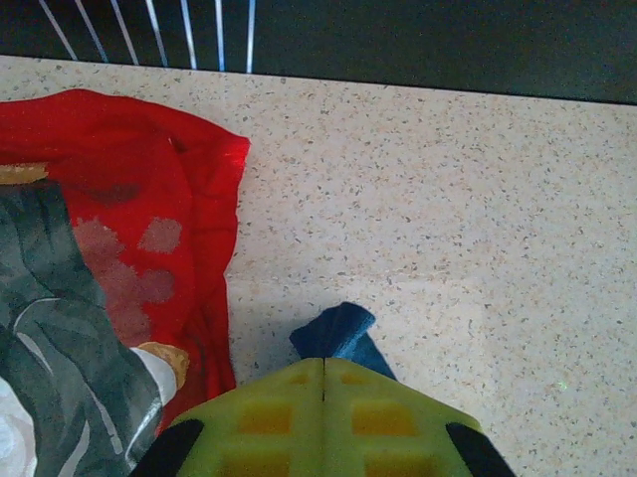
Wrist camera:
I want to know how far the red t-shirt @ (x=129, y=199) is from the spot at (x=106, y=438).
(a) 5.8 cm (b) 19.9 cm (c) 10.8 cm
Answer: (c) 10.8 cm
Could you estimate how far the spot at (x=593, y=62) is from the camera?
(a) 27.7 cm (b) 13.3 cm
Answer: (a) 27.7 cm
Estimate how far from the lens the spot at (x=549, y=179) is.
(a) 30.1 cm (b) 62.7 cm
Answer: (a) 30.1 cm
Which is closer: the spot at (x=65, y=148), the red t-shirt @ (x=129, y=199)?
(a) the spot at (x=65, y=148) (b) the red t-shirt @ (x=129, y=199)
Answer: (b) the red t-shirt @ (x=129, y=199)
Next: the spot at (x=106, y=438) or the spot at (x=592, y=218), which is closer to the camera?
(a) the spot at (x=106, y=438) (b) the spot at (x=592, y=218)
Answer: (a) the spot at (x=106, y=438)
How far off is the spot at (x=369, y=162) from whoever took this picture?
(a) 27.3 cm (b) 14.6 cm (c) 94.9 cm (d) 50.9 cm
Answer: (a) 27.3 cm
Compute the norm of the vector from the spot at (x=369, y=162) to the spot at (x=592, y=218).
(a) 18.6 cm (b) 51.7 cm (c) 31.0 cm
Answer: (a) 18.6 cm
